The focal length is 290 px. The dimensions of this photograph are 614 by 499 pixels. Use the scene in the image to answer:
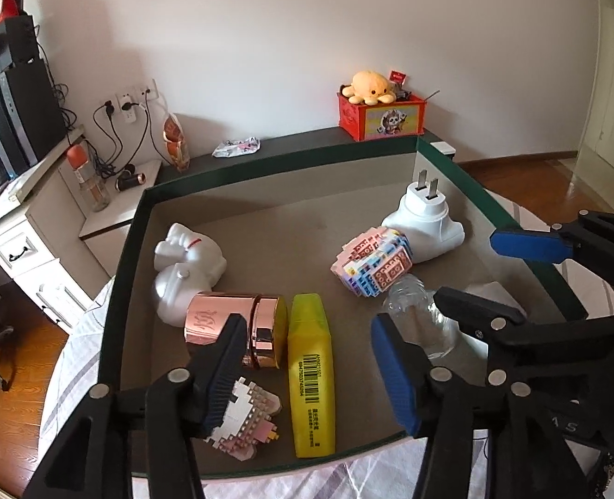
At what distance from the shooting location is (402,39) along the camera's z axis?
3.176 feet

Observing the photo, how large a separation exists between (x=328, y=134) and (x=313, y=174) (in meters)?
0.956

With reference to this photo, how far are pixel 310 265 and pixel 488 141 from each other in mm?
1871

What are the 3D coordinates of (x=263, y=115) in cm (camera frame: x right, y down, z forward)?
(-17.9, -55.6, 108.5)

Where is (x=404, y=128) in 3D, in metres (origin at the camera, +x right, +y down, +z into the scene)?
(0.406, -0.501, 1.061)

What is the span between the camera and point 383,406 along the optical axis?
14.4 centimetres

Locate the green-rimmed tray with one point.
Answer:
[466, 180]

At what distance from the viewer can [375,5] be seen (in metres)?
0.841

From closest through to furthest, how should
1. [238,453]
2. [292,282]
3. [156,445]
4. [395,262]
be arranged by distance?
[156,445], [238,453], [395,262], [292,282]

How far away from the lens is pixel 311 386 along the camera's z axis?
144mm

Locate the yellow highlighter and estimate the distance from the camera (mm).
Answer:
[310,371], 150 mm

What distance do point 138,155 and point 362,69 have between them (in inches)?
40.27

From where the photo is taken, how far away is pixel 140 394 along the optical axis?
6.9 cm

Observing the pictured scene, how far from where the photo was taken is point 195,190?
0.808 ft

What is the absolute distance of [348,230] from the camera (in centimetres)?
25.1

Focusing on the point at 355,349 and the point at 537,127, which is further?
the point at 537,127

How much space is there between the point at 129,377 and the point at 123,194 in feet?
3.247

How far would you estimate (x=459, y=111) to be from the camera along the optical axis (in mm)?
1289

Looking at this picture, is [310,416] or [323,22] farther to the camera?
[323,22]
